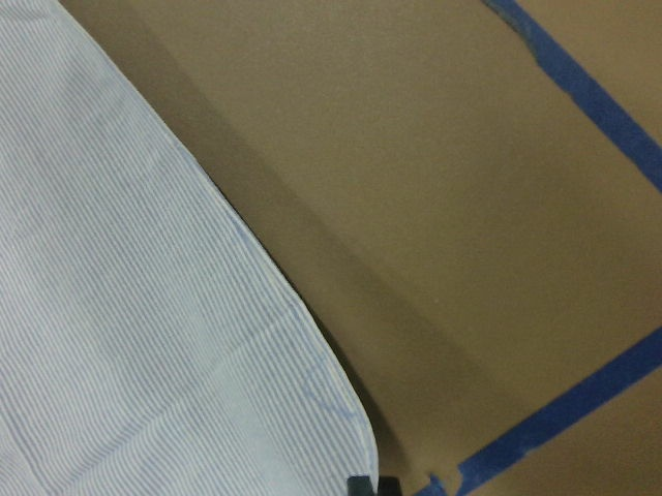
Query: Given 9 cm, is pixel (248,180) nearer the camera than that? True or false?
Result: False.
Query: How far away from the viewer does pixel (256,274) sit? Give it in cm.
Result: It's roughly 20.0 cm from the lens.
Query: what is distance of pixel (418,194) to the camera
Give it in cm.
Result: Approximately 18.6 cm.
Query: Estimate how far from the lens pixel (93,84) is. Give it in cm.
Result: That's 22.9 cm.
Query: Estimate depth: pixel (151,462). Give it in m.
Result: About 0.208 m from the camera.
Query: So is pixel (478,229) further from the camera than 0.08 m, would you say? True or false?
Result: True.
